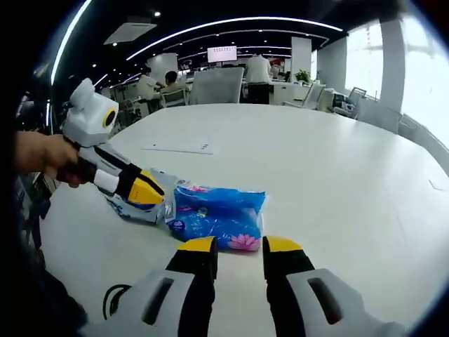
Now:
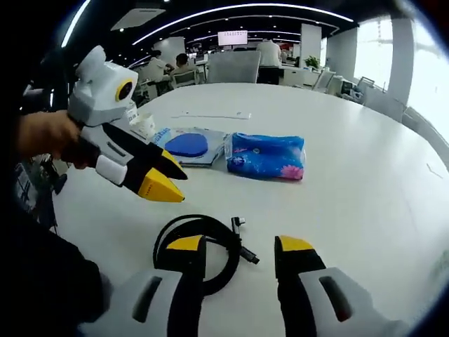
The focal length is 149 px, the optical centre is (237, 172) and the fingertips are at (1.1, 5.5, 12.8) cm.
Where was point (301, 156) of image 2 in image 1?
[258, 218]
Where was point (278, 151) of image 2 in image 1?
[228, 212]
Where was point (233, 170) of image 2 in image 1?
[176, 236]
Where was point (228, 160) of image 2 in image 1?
[168, 224]
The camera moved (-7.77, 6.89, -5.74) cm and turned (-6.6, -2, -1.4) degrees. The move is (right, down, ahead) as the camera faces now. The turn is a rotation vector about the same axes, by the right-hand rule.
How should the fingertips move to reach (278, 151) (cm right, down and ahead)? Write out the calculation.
Match in image 1: (228, 212)
Lens distortion: small
Corrected for the turn = (228, 212) rotated by (6.6, 2, 1.4) degrees = (233, 194)
Shift in x = 233 − 278 = -45 px
Pixels from centre = 233 − 237 = -4 px
Depth = (focal length × move right − pixels from centre × move ahead) / shift = (149 × (-7.77) − (-4) × (-5.74)) / (-45) = (-1157.73 − 22.96) / (-45) = -1180.69 / (-45) = 26.2 cm
Right of the camera ≈ 7.5 cm
Down from the camera ≈ -3.8 cm
From the fingertips = (right, down, depth) − fingertips = (7.5, -3.8, 26.2) − (1.1, 5.5, 12.8) = (6.4, -9.3, 13.4) cm
Is that point where the fingertips would close? no
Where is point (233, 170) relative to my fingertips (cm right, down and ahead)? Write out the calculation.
Match in image 1: (176, 236)
Lens distortion: too large to triangulate
Depth by eye ≈ 26.3 cm
Right of the camera ≈ -0.5 cm
Down from the camera ≈ -0.3 cm
From the fingertips = (right, down, depth) − fingertips = (-0.5, -0.3, 26.3) − (1.1, 5.5, 12.8) = (-1.6, -5.8, 13.5) cm
Is that point where the fingertips would close? no
